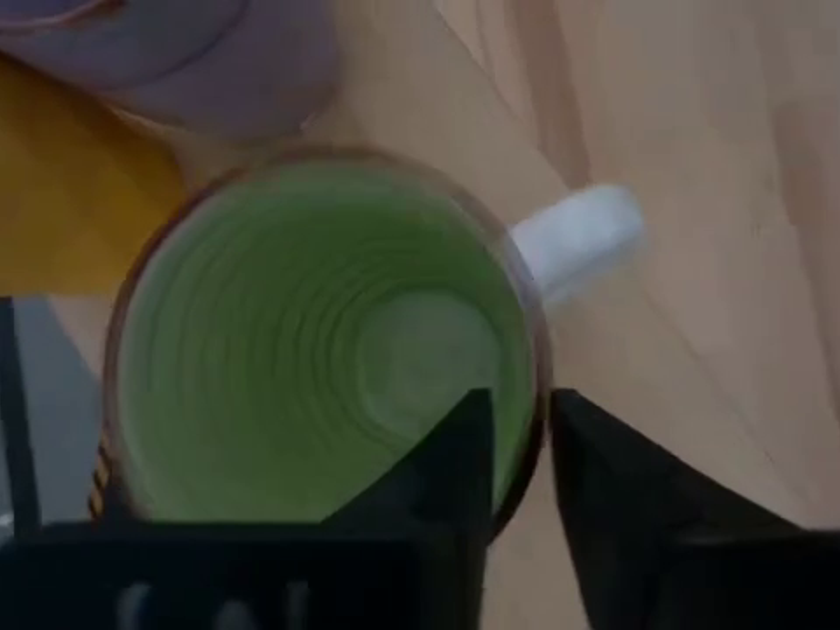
EE vertical move in image to aim at the green mug at (333, 296) ... up
jaw alignment to the lilac ribbed mug at (217, 67) (metres) ... left by 0.080, then up by 0.068
the green mug at (333, 296) sideways correction (metres) ... left by 0.046
the lilac ribbed mug at (217, 67) camera range (metres) ... 0.150
